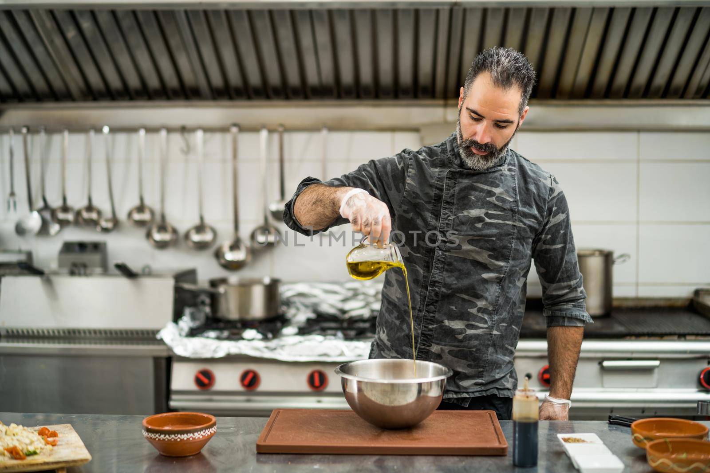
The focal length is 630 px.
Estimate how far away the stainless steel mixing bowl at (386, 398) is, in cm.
132.6
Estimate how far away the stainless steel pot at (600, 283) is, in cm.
280.5
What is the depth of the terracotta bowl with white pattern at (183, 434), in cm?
128.8
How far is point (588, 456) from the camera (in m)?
1.28
